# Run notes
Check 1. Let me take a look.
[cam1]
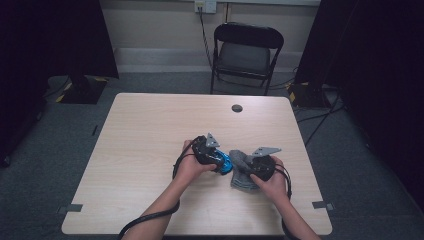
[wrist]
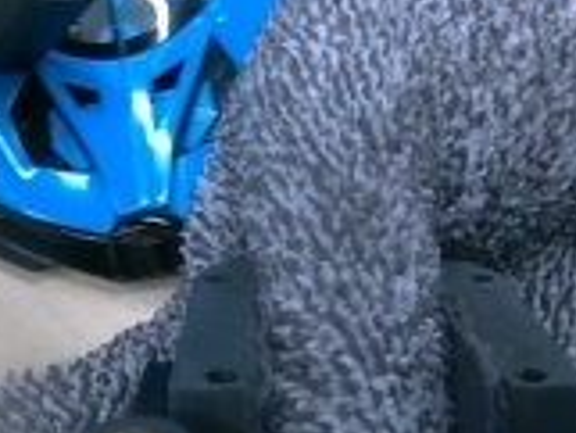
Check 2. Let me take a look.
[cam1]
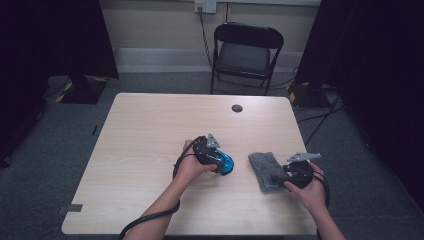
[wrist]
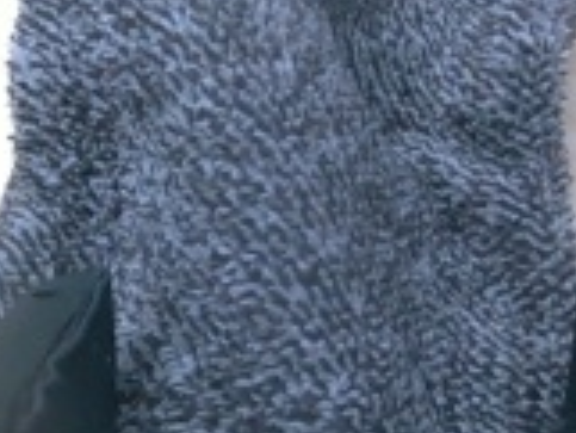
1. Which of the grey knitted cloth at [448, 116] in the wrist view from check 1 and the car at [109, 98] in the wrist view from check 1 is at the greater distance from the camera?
the car
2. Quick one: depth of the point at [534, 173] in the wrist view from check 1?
8.8 centimeters
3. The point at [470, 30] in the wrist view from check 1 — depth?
9.1 centimeters
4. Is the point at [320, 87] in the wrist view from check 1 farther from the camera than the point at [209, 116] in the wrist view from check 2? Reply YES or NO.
NO
